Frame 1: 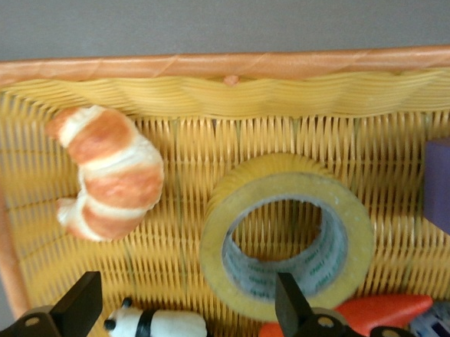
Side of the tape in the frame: right.
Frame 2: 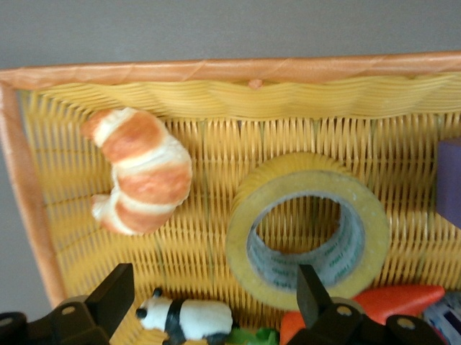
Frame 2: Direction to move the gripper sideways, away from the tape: left.
